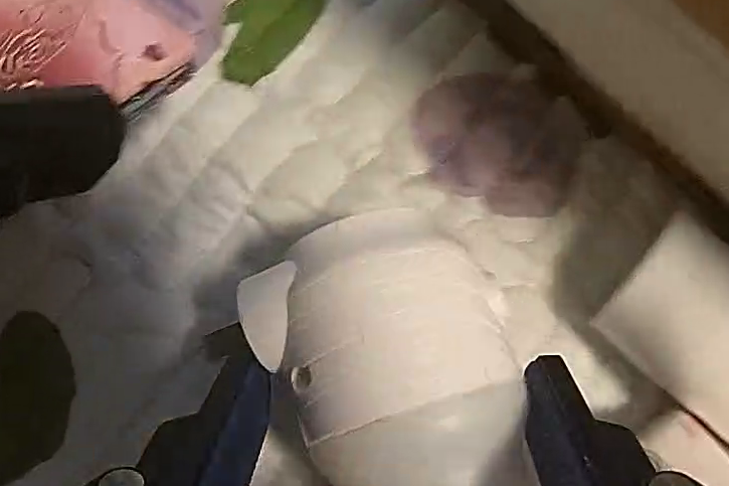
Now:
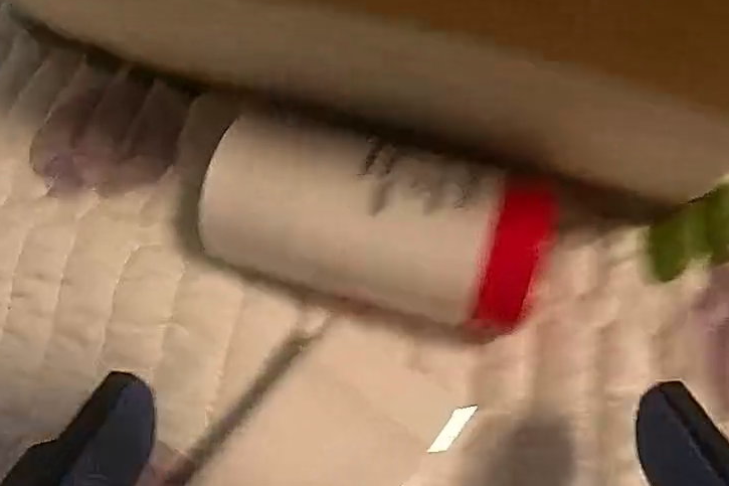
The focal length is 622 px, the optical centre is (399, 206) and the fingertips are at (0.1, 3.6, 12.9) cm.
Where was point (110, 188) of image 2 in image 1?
[498, 202]
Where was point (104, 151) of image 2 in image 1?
[499, 153]
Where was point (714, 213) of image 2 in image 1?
out of view
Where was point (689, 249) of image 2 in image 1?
out of view
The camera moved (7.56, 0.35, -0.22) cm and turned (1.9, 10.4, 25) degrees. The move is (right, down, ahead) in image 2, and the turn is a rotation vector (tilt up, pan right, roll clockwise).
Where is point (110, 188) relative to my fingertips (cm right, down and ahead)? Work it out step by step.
In image 1: (498, 202)
Lens distortion: too large to triangulate
Depth by eye ≈ 15.8 cm
Right of the camera ≈ -8.0 cm
Down from the camera ≈ -0.5 cm
Offset = (right, down, depth) − fingertips = (-8.0, -0.5, 15.8) − (0.1, 3.6, 12.9) = (-8.1, -4.1, 2.9) cm
Between the fingers? no
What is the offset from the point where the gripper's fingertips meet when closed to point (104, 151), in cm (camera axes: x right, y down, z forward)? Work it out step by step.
In image 1: (499, 153)
Lens distortion: too large to triangulate
Depth by eye ≈ 16.4 cm
Right of the camera ≈ -8.5 cm
Down from the camera ≈ -1.6 cm
Offset = (right, down, depth) − fingertips = (-8.5, -1.6, 16.4) − (0.1, 3.6, 12.9) = (-8.6, -5.2, 3.5) cm
Between the fingers? no
